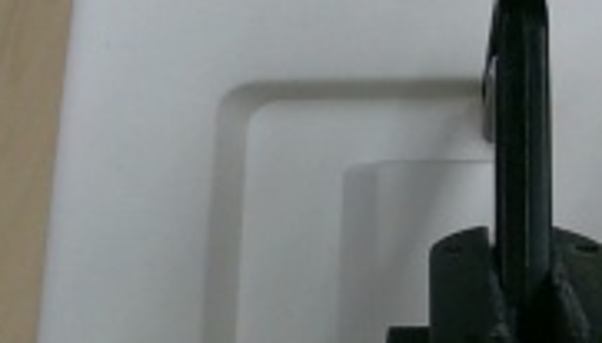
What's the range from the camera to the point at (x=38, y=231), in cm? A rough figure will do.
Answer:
40 cm
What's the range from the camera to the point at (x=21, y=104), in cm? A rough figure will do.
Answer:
43 cm
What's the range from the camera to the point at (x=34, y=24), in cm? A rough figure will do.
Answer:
44 cm
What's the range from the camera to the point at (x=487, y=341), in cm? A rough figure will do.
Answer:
8 cm
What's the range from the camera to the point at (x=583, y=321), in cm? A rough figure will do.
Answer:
8 cm
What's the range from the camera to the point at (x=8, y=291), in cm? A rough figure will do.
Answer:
39 cm
